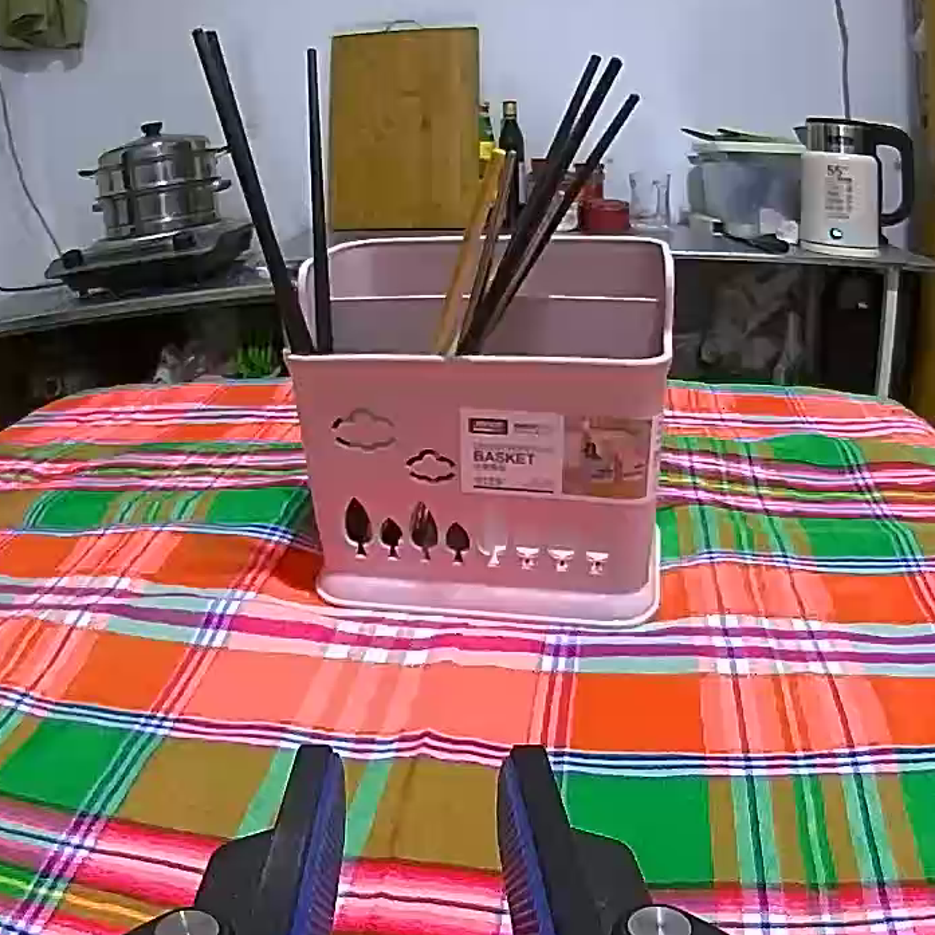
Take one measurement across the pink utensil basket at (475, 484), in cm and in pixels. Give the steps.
True size ≈ 13.6 cm
Opposite edges: (301, 424), (659, 432)
Apparent size = √((659 - 301)² + (432 - 424)²) = 358 px
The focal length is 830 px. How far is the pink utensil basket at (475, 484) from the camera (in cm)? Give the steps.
Depth = focal length · true size / apparent size = 830 · 13.6 / 358 = 31.5 cm
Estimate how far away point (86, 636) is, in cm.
33.1
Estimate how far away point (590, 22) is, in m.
1.40
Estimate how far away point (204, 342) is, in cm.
140.4
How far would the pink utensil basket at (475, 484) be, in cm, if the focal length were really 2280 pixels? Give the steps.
Depth = focal length · true size / apparent size = 2280 · 13.6 / 358 = 86.6 cm
